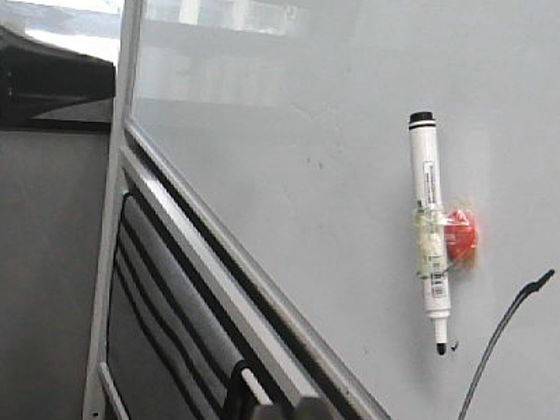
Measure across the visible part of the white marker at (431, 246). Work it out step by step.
Real size ≈ 13.8 cm
Edges: (422, 112), (439, 353)
Size in pixels = sqrt((439 - 422)^2 + (353 - 112)^2) = 242 px
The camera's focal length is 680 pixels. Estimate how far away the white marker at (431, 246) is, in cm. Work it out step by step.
Depth = focal length * real size / size in pixels = 680 * 13.8 / 242 = 38.8 cm
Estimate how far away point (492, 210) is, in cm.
37.7
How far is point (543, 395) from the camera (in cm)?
35.2
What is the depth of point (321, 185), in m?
0.523
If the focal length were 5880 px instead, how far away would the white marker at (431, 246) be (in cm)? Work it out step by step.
Depth = focal length * real size / size in pixels = 5880 * 13.8 / 242 = 335.3 cm
